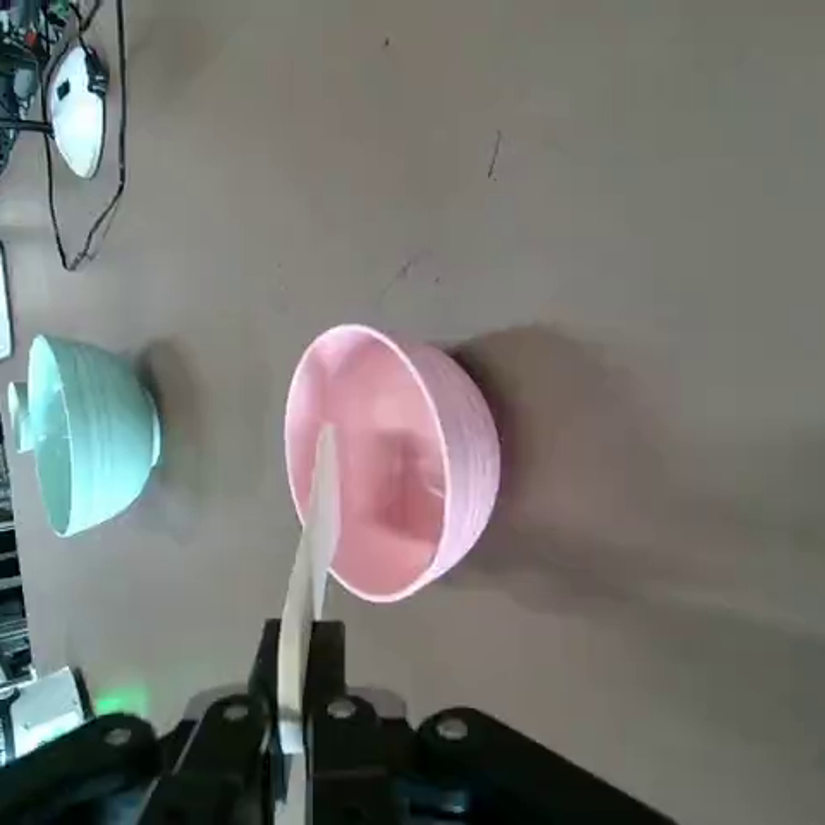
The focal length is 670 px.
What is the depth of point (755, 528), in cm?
20.8
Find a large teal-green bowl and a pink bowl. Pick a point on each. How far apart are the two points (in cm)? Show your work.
Large teal-green bowl: at (93, 416), depth ~ 59.2 cm
Pink bowl: at (418, 442), depth ~ 32.5 cm
Offset in the image plane ~ 26.0 cm
Depth offset = 59.2 - 32.5 = 26.7 cm
Straight-line distance = sqrt(offset in the image plane**2 + depth offset**2) = sqrt(26.0**2 + 26.7**2) = 37.3 cm
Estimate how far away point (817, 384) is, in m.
0.19
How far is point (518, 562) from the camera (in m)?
0.29
